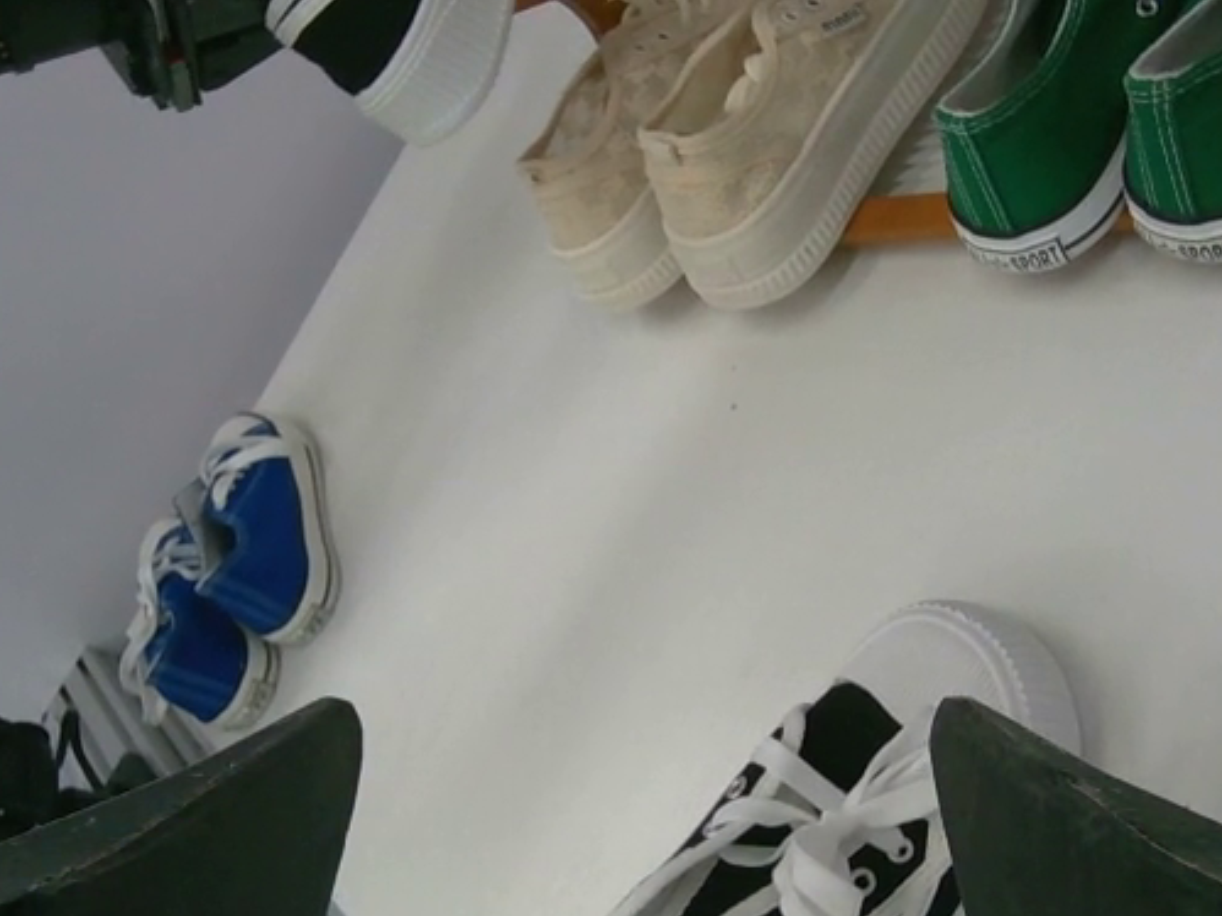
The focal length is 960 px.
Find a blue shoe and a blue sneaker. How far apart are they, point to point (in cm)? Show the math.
Blue shoe: pixel (273, 576), depth ≈ 62.3 cm
Blue sneaker: pixel (192, 657), depth ≈ 62.2 cm
Offset across the image ≈ 7.5 cm
Depth offset = 62.3 - 62.2 = 0.1 cm
Straight-line distance = √(offset across the image² + depth offset²) = √(7.5² + 0.1²) = 7.5 cm
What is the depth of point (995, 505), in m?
0.375
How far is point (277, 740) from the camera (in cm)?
11.8
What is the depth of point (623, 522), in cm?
50.1
